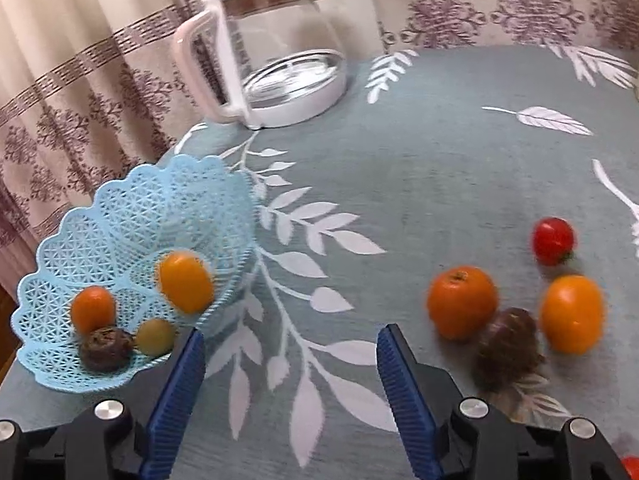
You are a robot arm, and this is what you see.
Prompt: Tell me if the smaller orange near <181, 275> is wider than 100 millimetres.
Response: No

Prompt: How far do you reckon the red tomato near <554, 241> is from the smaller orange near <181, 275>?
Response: Estimated: 236 millimetres.

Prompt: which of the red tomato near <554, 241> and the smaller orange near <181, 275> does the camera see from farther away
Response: That would be the smaller orange.

